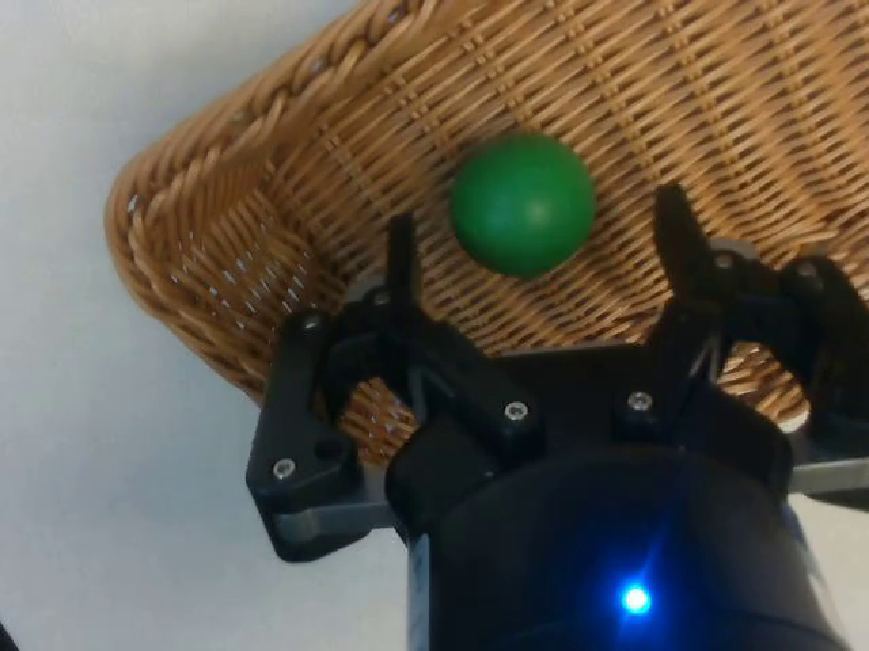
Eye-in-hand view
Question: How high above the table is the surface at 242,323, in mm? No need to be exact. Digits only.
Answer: 54

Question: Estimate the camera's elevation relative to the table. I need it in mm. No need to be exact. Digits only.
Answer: 265

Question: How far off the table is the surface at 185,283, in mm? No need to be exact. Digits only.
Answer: 59

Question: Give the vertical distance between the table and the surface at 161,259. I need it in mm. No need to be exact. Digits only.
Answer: 63

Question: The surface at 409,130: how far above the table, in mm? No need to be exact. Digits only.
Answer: 18

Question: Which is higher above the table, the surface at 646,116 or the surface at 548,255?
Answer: surface at 548,255

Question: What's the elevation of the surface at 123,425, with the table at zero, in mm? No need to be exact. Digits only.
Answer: 0

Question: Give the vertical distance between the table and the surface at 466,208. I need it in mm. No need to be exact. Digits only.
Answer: 52

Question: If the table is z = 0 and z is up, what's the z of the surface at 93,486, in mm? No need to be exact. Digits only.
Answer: 0

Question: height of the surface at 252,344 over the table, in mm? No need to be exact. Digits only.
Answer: 59

